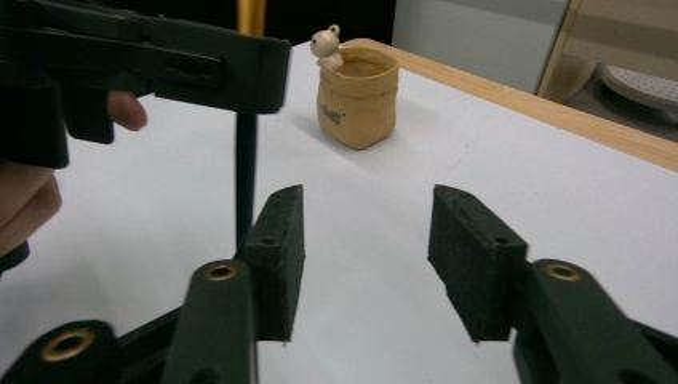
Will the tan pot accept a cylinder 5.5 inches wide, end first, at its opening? No.
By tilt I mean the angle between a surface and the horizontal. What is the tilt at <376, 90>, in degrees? 83
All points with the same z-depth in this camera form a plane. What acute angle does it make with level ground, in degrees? 48
